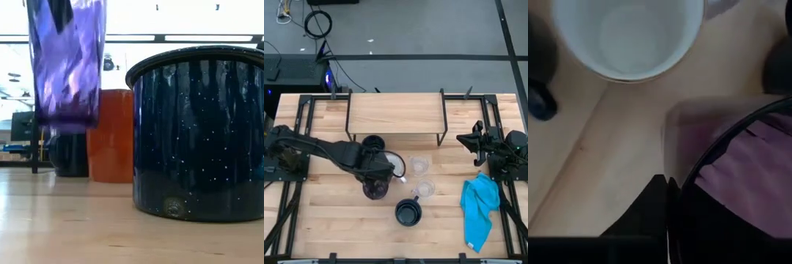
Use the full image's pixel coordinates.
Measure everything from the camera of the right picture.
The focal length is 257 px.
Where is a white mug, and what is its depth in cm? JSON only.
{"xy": [628, 32], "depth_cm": 26.5}
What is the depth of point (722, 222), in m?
0.066
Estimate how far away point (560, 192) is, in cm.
29.8
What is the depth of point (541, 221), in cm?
30.5
